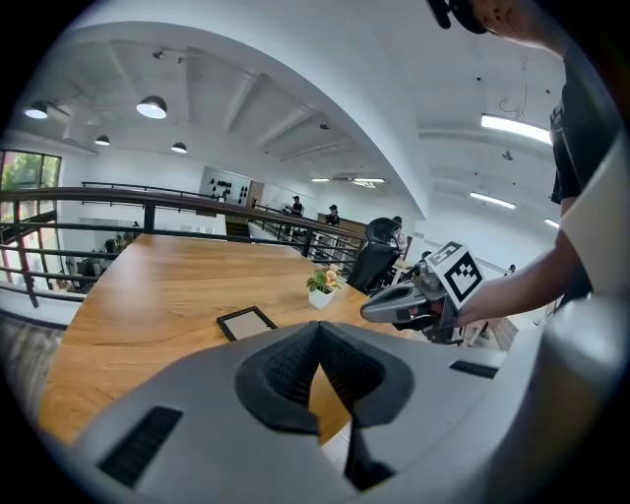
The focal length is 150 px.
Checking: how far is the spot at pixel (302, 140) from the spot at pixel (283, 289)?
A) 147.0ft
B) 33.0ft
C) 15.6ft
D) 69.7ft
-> C) 15.6ft
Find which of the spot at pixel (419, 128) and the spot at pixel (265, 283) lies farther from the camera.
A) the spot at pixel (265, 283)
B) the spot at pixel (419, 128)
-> B) the spot at pixel (419, 128)
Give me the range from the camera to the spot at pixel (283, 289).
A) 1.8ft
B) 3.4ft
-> A) 1.8ft
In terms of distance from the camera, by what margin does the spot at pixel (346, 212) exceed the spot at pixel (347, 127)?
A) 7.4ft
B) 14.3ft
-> B) 14.3ft
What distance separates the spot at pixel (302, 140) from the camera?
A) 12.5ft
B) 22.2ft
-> A) 12.5ft
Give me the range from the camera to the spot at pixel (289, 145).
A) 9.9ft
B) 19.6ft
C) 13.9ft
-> C) 13.9ft
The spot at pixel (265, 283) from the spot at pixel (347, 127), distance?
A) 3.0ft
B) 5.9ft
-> B) 5.9ft
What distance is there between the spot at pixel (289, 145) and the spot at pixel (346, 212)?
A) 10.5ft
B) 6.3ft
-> A) 10.5ft
